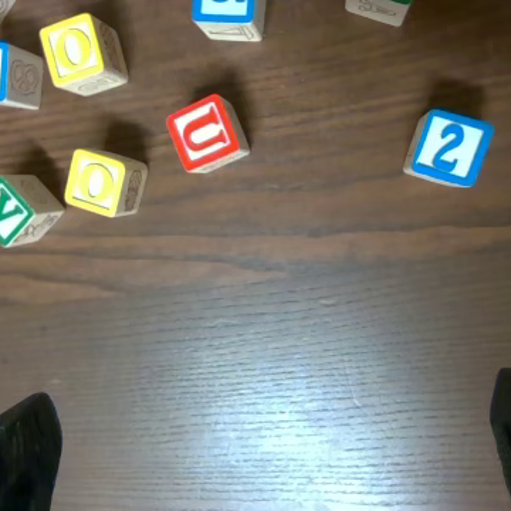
**Tell me: left or right, which way does the yellow cube @ x=81, y=43 have to move in this photo to be in line with the gripper?**
Right.

**Camera directions only: what left/right, up/down and forward/back move takes the yellow cube @ x=81, y=43 to the yellow block @ x=97, y=169? Report lengths in cm.**
Right: 0.5 cm, down: 6.2 cm, forward: 0.9 cm.

